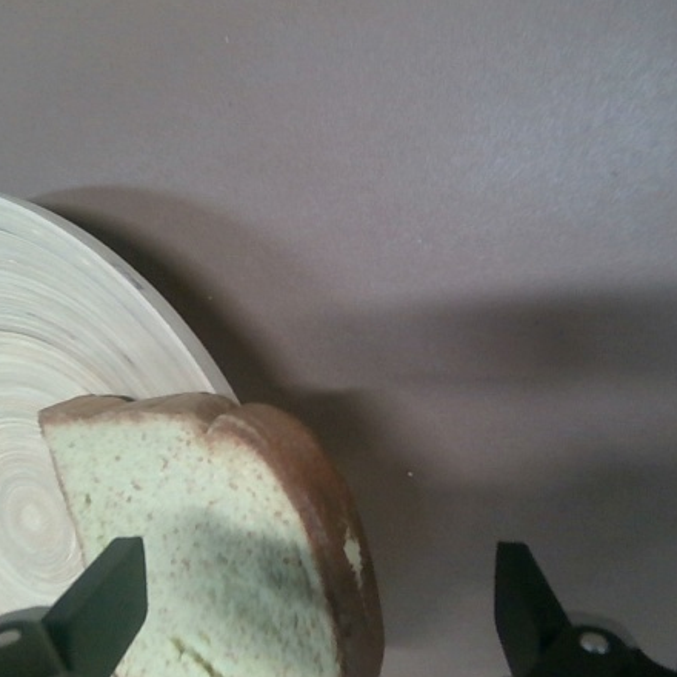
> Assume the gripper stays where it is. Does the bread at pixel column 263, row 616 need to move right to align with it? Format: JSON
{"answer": true}
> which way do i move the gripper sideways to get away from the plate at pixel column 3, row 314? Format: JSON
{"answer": "right"}
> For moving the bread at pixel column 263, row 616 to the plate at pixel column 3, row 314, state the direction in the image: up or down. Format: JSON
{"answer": "up"}
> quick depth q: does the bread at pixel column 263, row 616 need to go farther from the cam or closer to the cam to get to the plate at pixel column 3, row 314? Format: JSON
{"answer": "farther"}
